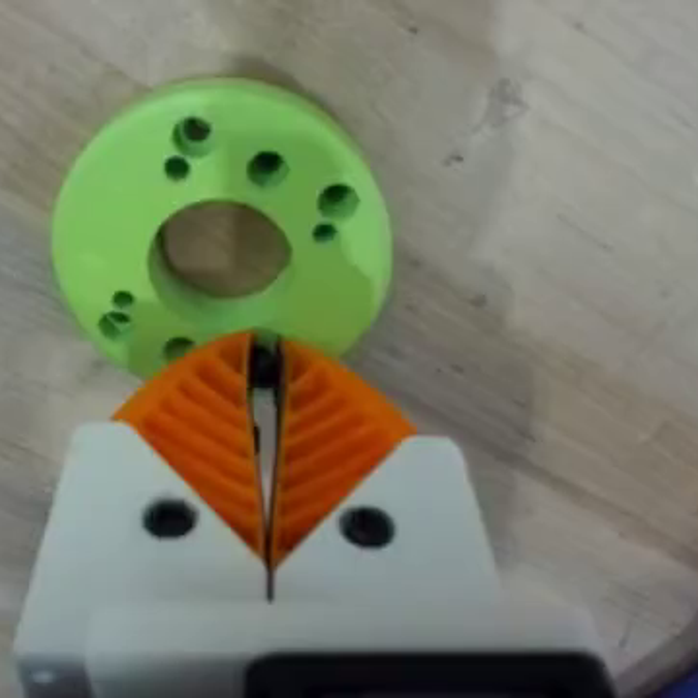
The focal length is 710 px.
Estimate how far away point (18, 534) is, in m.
0.264
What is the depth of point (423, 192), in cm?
19.6
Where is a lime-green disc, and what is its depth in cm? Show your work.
Location: (231, 142)
Endpoints: (54, 241), (385, 204)
Size in pixels = sqrt((385 - 54)**2 + (241 - 204)**2) = 333 px
Actual size ~ 9.2 cm
Distance = focal length * actual size / size in pixels = 710 * 9.2 / 333 = 19.6 cm
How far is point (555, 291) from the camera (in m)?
0.212
